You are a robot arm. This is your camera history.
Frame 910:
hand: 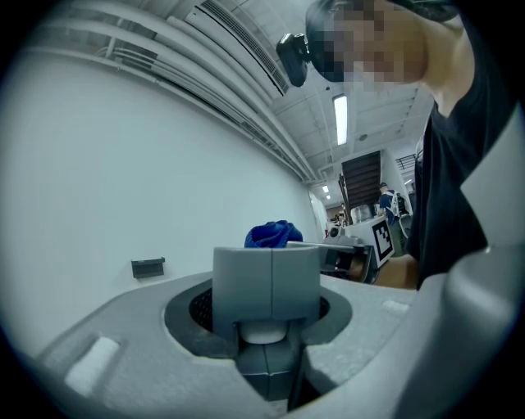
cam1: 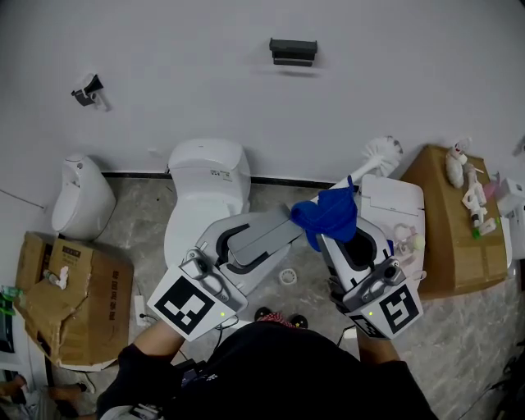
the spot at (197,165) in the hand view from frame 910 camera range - 0.9 meters
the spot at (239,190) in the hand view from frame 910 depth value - 1.3 meters
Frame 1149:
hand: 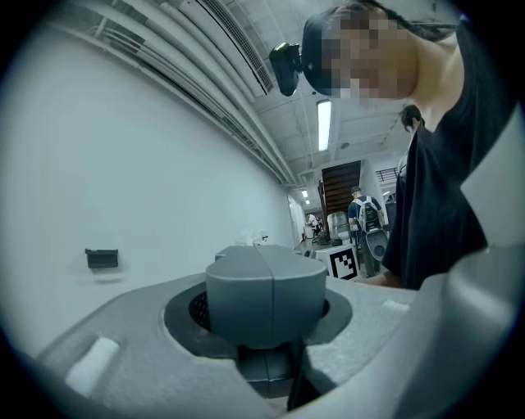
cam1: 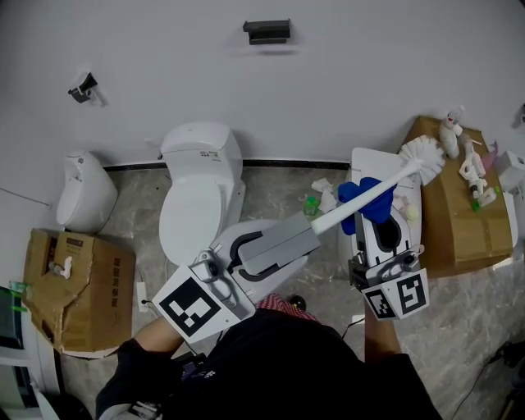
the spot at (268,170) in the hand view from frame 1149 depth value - 3.0 meters
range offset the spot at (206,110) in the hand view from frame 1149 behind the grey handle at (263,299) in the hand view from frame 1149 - 1.2 meters
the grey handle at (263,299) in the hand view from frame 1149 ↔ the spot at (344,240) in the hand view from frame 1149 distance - 3.9 meters
